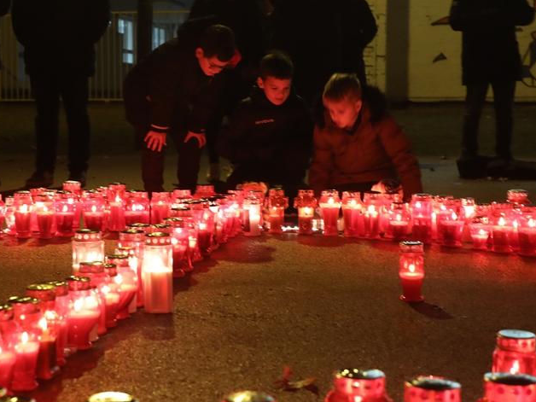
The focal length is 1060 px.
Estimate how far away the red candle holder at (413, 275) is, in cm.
465.2
